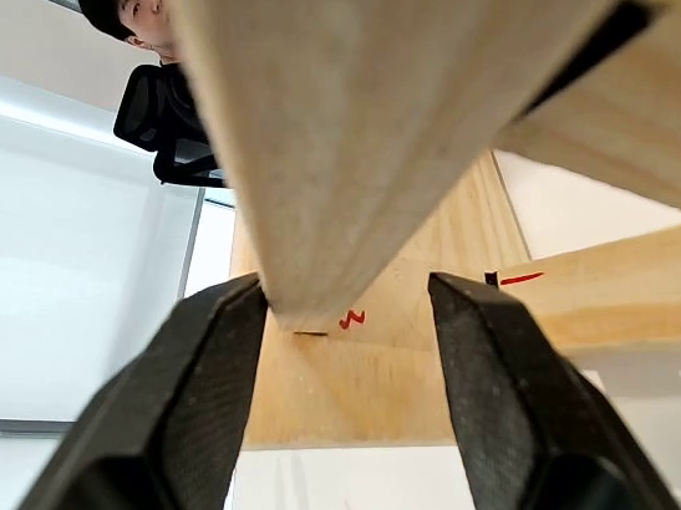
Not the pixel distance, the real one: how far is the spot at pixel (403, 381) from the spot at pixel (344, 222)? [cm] The distance is about 9.8 cm.
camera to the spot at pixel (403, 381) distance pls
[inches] Approximately 5.6 in.
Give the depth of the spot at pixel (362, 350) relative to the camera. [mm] Its depth is about 142 mm.
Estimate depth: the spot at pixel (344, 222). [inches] Roughly 2.5 in.
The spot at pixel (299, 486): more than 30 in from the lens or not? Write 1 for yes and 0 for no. 0
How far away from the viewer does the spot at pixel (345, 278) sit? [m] About 0.083 m from the camera.
